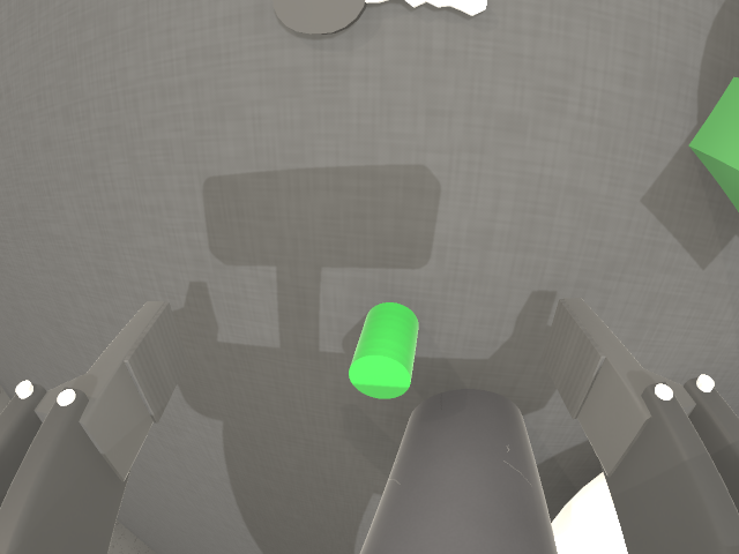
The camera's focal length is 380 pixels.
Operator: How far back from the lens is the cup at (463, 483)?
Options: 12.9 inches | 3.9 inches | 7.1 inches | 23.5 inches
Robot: 3.9 inches
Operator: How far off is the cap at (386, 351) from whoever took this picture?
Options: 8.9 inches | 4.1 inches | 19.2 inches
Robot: 4.1 inches
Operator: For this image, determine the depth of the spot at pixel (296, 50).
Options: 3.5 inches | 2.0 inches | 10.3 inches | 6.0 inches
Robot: 3.5 inches
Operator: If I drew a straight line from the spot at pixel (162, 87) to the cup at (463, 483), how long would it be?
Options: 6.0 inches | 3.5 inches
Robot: 6.0 inches
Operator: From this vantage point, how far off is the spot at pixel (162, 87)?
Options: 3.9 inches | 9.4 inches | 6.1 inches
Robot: 3.9 inches
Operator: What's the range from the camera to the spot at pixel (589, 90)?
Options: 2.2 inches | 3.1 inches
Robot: 3.1 inches
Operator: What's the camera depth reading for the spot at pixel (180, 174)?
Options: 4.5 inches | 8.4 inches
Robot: 4.5 inches
